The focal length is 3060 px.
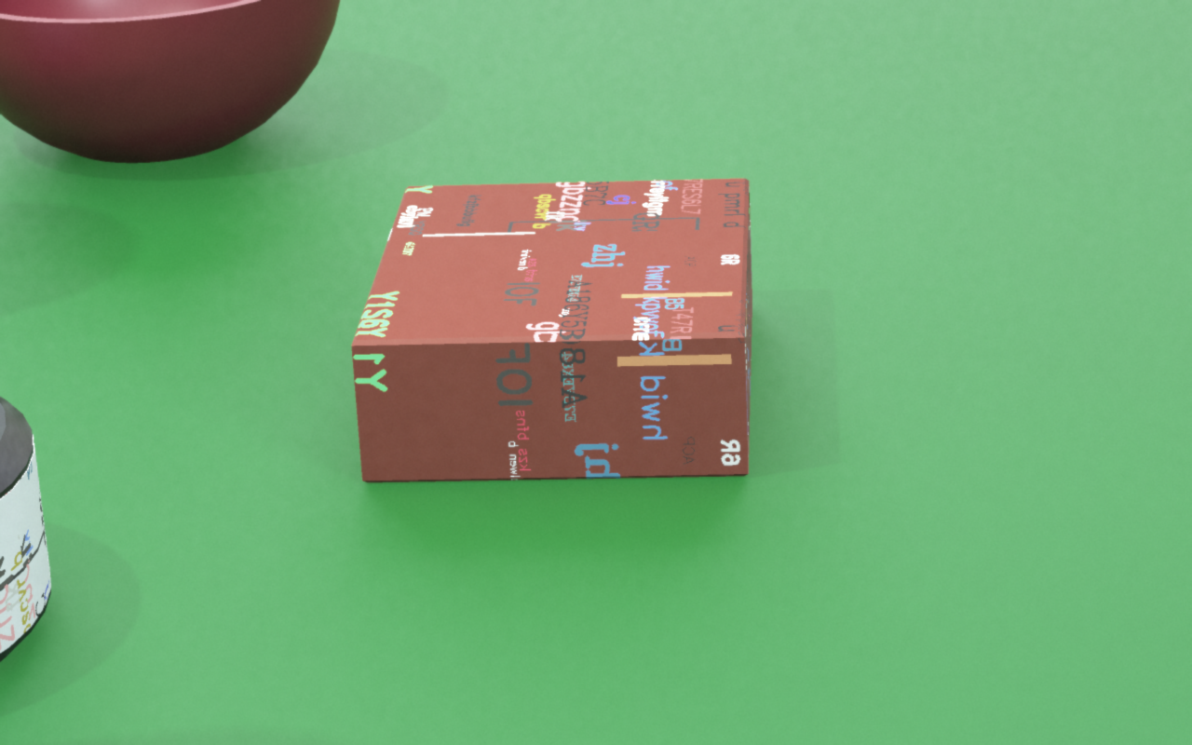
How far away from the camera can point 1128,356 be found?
0.605m

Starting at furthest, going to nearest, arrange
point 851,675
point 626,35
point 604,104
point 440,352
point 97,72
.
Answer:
1. point 626,35
2. point 604,104
3. point 97,72
4. point 440,352
5. point 851,675

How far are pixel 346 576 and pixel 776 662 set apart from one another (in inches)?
3.20

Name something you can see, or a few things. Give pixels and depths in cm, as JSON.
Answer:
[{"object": "box", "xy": [559, 333], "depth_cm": 55.2}]

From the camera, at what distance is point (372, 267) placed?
671 mm

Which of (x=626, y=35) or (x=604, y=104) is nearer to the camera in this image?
(x=604, y=104)

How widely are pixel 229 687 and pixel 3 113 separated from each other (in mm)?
284

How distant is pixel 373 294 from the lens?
57.5 cm

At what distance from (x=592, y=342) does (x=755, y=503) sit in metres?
0.041

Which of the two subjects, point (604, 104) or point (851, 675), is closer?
point (851, 675)

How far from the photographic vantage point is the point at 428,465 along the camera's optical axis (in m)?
0.562

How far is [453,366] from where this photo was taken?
1.817ft

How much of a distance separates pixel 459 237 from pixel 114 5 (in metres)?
0.227

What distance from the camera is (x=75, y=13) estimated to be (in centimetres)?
79.1

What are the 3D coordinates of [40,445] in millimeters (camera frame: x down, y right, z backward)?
(14, -107, -588)

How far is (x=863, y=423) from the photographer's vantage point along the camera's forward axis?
0.580m

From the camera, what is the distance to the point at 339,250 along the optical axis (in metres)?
0.682

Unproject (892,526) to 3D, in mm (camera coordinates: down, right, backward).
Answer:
(27, 52, -537)
